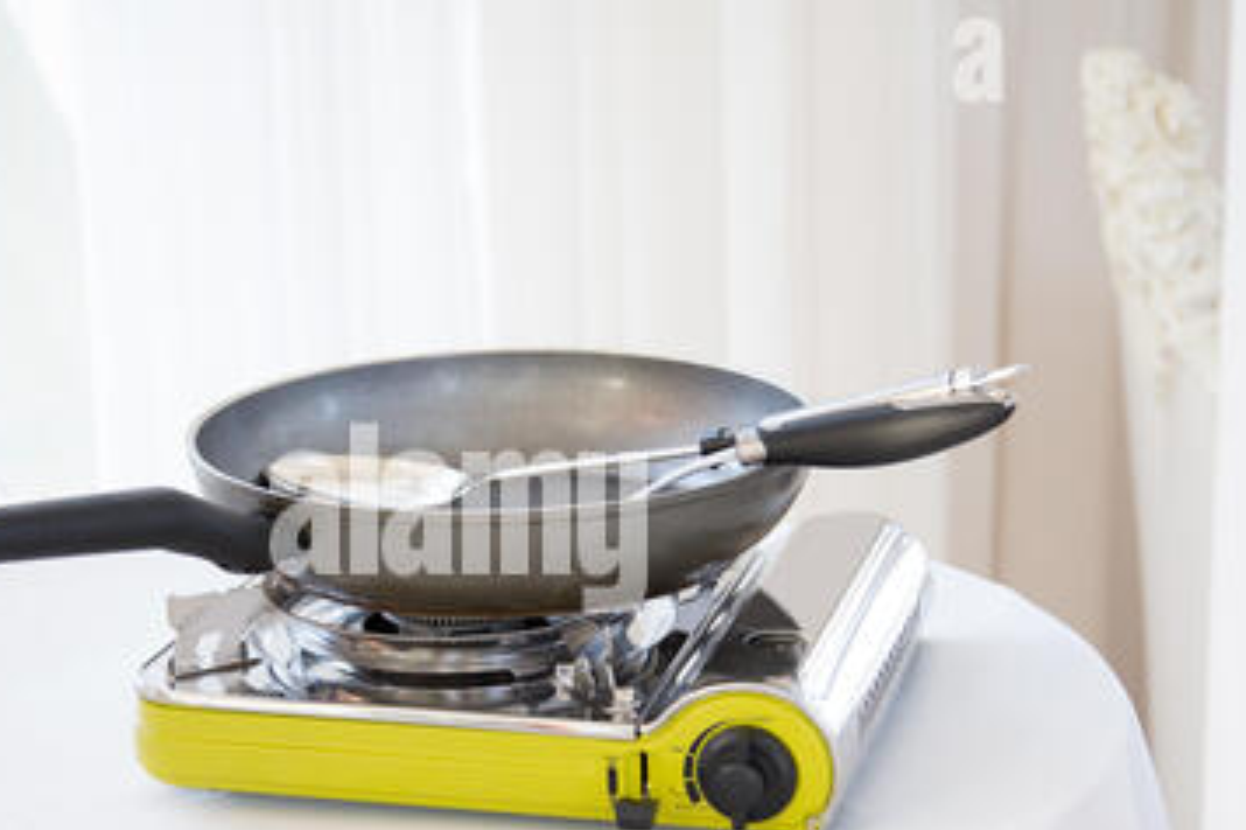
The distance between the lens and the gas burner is one hundred forty-two centimetres.
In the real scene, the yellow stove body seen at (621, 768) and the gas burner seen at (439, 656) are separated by eleven centimetres, point to point.
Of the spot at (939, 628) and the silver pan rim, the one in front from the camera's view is the silver pan rim.
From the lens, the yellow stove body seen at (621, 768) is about one hundred thirty-five centimetres away.
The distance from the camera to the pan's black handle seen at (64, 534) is one hundred thirty-eight centimetres.
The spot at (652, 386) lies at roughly one hundred fifty-nine centimetres from the camera.
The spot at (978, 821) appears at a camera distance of one hundred thirty-seven centimetres.
